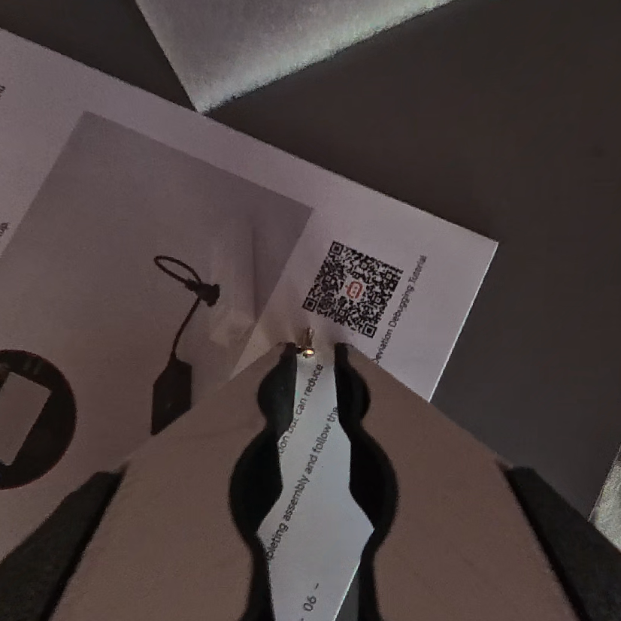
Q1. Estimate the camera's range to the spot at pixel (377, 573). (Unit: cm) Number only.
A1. 7.3

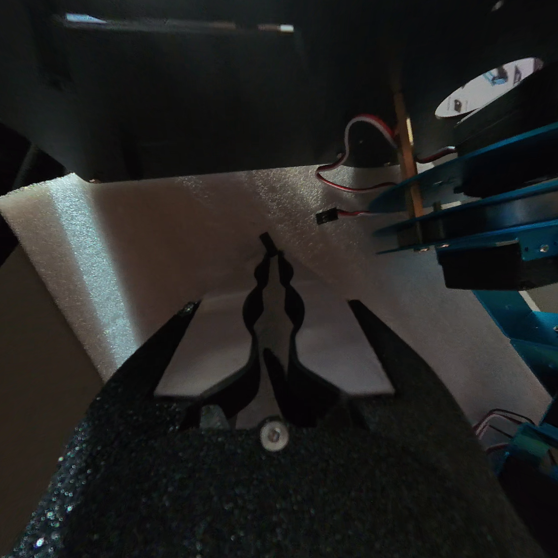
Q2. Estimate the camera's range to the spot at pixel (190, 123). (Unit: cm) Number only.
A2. 10.5

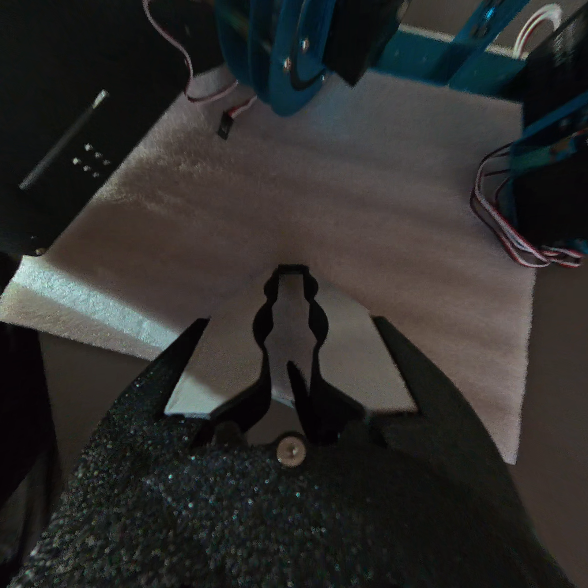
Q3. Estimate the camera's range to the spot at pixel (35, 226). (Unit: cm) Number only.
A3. 13.9

